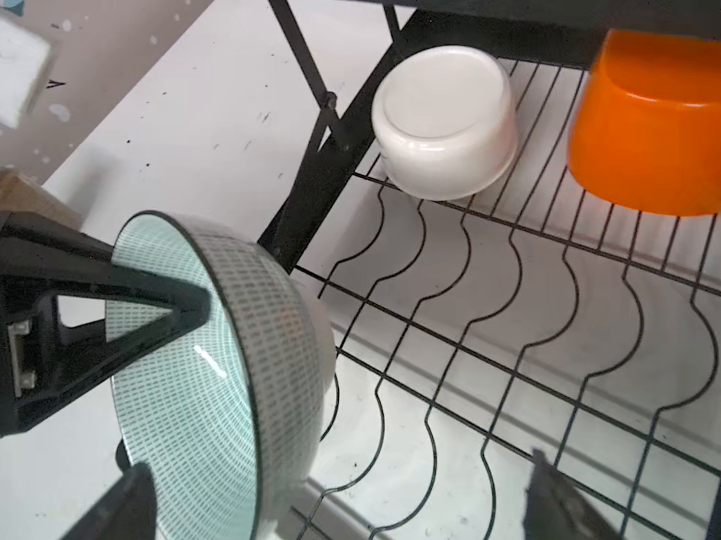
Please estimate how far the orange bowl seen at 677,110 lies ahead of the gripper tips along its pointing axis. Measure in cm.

The orange bowl seen at 677,110 is 18.1 centimeters ahead.

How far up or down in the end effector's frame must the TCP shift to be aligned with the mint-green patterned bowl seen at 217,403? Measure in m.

The up/down move of the end effector in its own frame that lines it up with the mint-green patterned bowl seen at 217,403 is 0.076 meters down.

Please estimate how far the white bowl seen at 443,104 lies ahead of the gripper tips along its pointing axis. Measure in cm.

The white bowl seen at 443,104 is 26.8 centimeters ahead.

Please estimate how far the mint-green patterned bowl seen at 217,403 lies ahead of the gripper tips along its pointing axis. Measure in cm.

The mint-green patterned bowl seen at 217,403 is 9.1 centimeters ahead.

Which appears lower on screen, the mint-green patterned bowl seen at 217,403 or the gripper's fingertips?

In the image, the gripper's fingertips appear lower than the mint-green patterned bowl seen at 217,403.

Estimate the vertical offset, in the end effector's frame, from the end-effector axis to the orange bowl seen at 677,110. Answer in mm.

The gripper's vertical error to the orange bowl seen at 677,110, expressed in its own frame, is 25 millimeters up.

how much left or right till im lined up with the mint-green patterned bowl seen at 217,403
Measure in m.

From here, 0.054 meters left.

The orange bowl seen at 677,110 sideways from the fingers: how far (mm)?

For the orange bowl seen at 677,110: 181 millimeters right.

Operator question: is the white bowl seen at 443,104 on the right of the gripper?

yes

